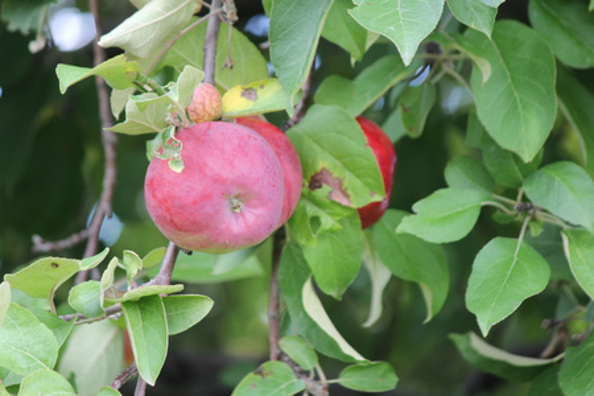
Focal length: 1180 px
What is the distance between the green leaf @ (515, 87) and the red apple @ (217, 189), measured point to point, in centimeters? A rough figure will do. 20 centimeters.
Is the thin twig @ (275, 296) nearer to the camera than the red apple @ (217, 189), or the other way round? The red apple.
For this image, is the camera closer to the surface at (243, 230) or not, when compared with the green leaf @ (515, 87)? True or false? True.
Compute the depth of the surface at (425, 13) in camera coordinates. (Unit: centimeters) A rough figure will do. 53 centimeters.
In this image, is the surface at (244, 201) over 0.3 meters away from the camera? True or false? True.
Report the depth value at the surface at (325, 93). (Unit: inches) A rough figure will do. 27 inches.
